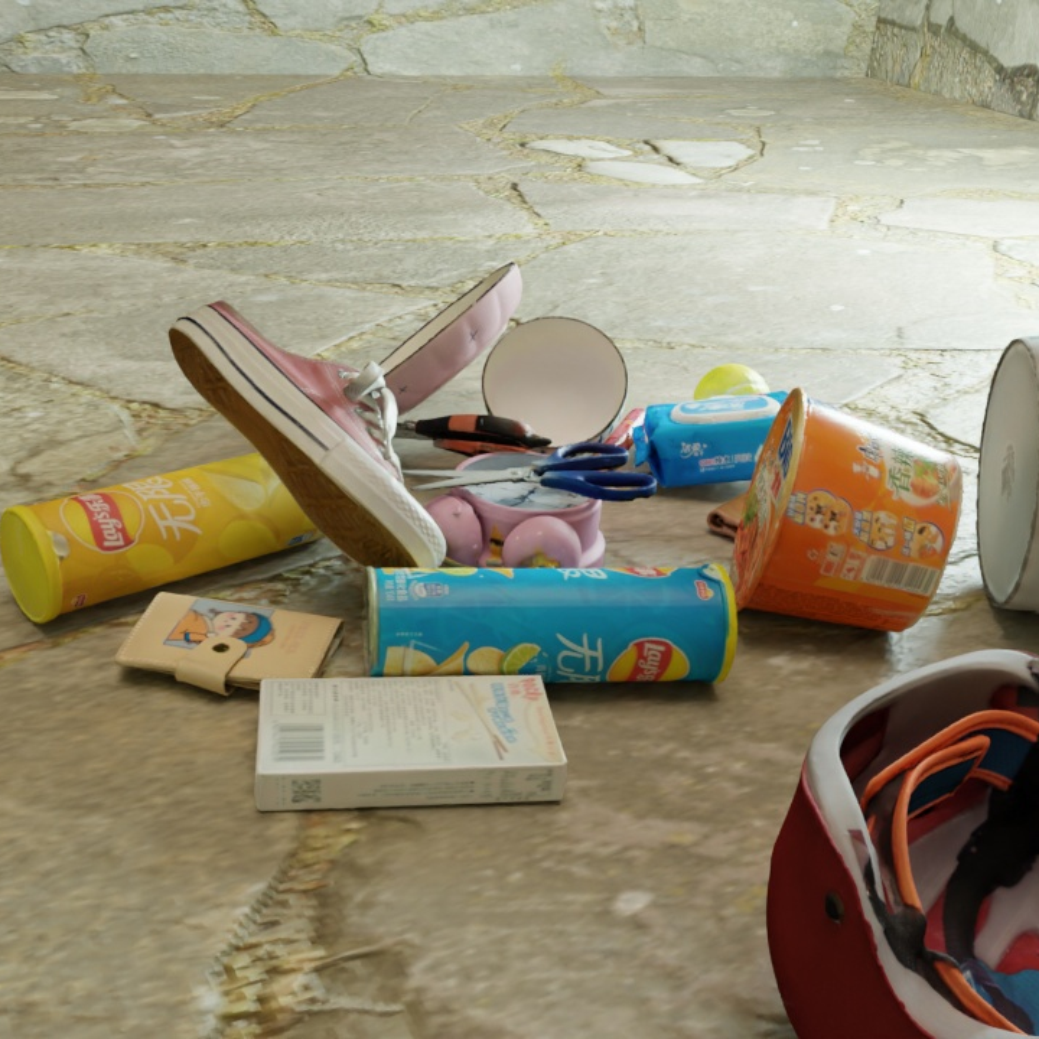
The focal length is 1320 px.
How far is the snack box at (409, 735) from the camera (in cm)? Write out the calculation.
Edges: (255, 750), (560, 738)
Real size across the line of sight ≈ 16.1 cm
Size in the image = √((560 - 255)² + (750 - 738)²) = 305 px
Depth = focal length × real size / size in the image = 1320 × 16.1 / 305 = 69.7 cm
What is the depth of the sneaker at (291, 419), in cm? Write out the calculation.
Edges: (210, 305), (439, 566)
Real size across the line of sight ≈ 21.8 cm
Size in the image = √((439 - 210)² + (566 - 305)²) = 347 px
Depth = focal length × real size / size in the image = 1320 × 21.8 / 347 = 82.9 cm
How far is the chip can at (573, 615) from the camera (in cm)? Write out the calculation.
Edges: (367, 622), (736, 622)
Real size across the line of sight ≈ 21.5 cm
Size in the image = 736 - 367 = 369 px
Depth = focal length × real size / size in the image = 1320 × 21.5 / 369 = 76.9 cm
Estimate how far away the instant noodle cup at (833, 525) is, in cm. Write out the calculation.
Edges: (875, 424), (810, 619)
Real size across the line of sight ≈ 13.2 cm
Size in the image = √((875 - 810)² + (619 - 424)²) = 206 px
Depth = focal length × real size / size in the image = 1320 × 13.2 / 206 = 84.6 cm
